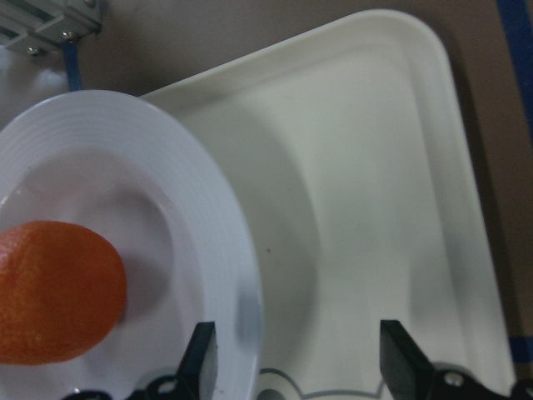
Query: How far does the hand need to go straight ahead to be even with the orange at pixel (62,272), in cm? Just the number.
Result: 2.7
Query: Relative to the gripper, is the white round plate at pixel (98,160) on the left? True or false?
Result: True.
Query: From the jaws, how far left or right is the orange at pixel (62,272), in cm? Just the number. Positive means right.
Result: -11.1
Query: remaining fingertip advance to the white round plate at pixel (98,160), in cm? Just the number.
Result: 6.0
